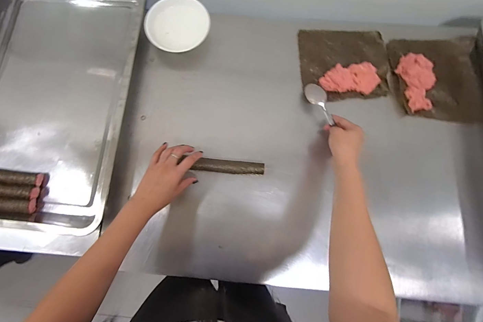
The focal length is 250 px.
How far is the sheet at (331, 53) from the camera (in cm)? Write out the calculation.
Edge pixels: (299, 65), (388, 65)
Real size ≈ 20.9 cm
Apparent size = 388 - 299 = 89 px
Depth = focal length * real size / apparent size = 250 * 20.9 / 89 = 58.7 cm
